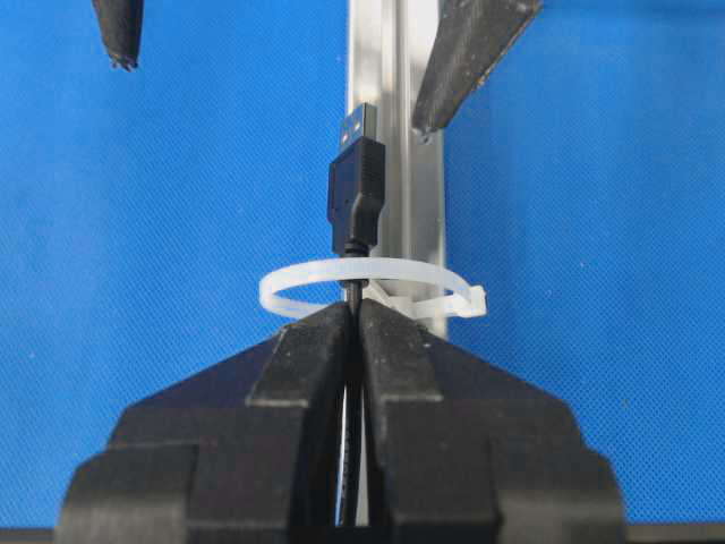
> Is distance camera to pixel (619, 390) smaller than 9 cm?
Nope
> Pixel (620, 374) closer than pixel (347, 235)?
Nope
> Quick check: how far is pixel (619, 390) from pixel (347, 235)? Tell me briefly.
Around 12.0 cm, point to point.
